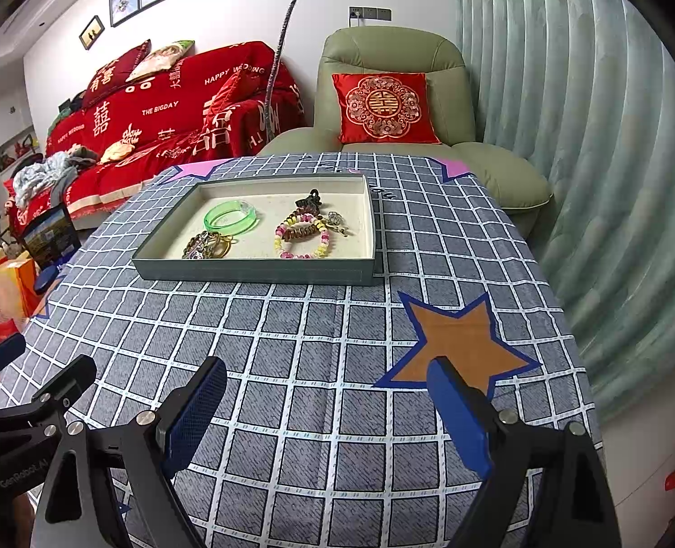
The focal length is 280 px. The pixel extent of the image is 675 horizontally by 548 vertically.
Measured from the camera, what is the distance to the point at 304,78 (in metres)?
1.375

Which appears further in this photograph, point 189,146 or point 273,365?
point 189,146

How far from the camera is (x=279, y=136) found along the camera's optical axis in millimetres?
883

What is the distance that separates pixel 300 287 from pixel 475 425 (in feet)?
0.766

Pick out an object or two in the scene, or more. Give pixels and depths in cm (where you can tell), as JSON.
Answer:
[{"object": "green bangle", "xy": [232, 216]}, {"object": "shallow grey-green tray", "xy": [251, 274], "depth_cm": 27.6}, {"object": "curtain", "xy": [582, 158]}, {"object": "pink-and-yellow bead bracelet", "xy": [300, 243]}]

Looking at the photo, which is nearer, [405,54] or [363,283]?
[363,283]

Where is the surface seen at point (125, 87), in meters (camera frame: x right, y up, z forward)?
(-1.447, 1.340, 1.169)

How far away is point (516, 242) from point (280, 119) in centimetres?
124.1

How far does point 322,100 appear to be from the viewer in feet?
3.664

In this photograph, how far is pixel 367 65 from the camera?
1.033 meters

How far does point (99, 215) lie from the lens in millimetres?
1129

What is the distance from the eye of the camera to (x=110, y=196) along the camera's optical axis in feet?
3.456

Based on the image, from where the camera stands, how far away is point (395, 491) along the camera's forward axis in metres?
0.141

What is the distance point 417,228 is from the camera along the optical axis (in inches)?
14.21

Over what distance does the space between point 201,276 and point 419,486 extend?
11.34 inches

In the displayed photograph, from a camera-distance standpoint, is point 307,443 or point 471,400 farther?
point 307,443

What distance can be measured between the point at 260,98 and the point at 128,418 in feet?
4.330

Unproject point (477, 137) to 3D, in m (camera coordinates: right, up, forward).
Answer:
(0.704, 0.690, 1.145)
